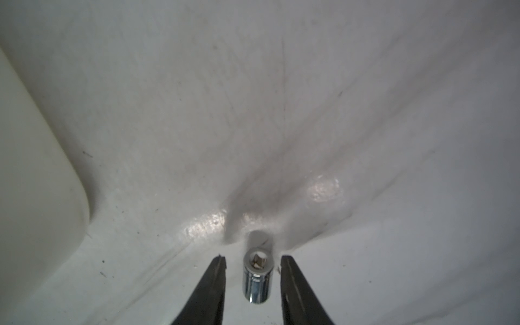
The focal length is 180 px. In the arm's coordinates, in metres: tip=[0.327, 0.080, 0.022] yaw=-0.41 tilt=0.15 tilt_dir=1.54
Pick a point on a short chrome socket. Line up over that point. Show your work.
Short chrome socket: pixel (257, 276)
Where the gripper would land: (254, 266)
Gap right in the picture ~ 0.001 m
Gap up in the picture ~ -0.003 m
Picture right, in the arm's axes = (cos(yaw), sin(yaw)) = (cos(-0.41), sin(-0.41)) = (0.917, -0.399)
Picture up, in the arm's axes = (-sin(yaw), cos(yaw)) = (0.399, 0.917)
Move = gap right * picture right + gap up * picture up = 0.001 * (0.917, -0.399) + (-0.003) * (0.399, 0.917) = (0.000, -0.003) m
New position = tip + move = (0.327, 0.080) + (0.000, -0.003) = (0.327, 0.077) m
Length of the move = sqrt(0.000**2 + (-0.003)**2) = 0.003 m
Lined up before the move (within 0.02 m)? 0.003 < 0.02, so yes
